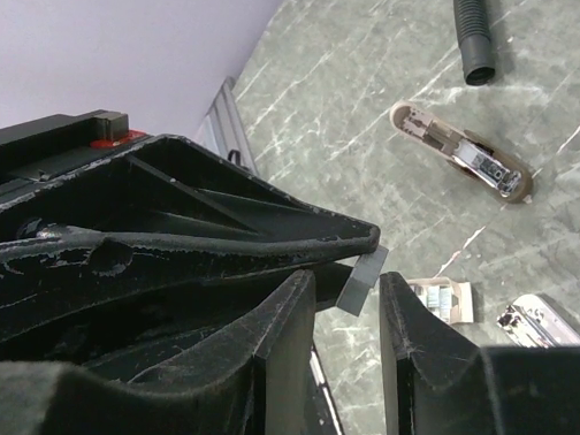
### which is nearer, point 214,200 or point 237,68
point 214,200

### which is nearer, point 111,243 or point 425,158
point 111,243

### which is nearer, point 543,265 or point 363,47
point 543,265

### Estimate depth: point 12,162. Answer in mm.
146

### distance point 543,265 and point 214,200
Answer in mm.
238

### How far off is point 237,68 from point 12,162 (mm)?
700

